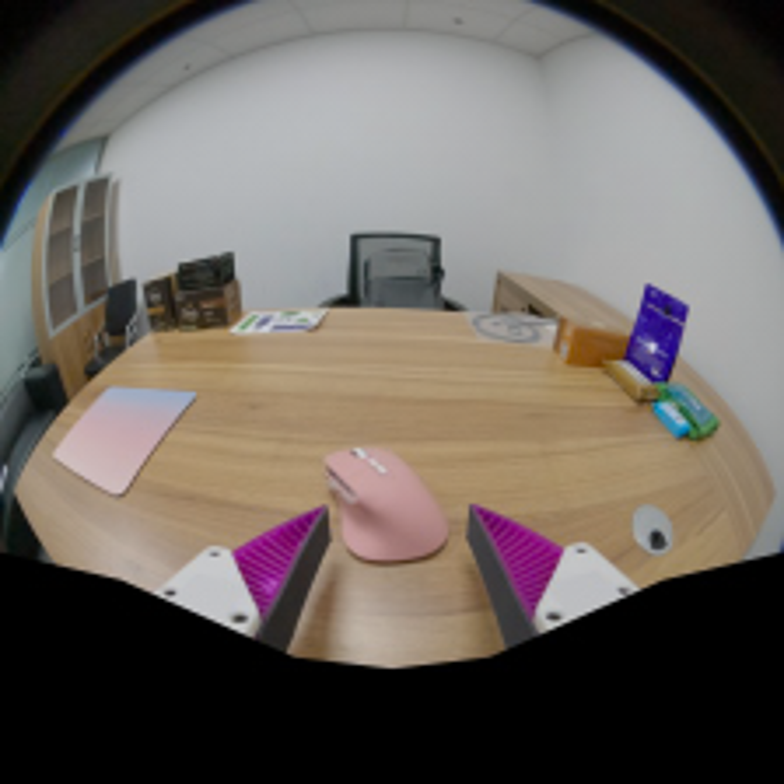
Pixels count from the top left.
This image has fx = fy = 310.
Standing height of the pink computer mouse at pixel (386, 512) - 4 cm
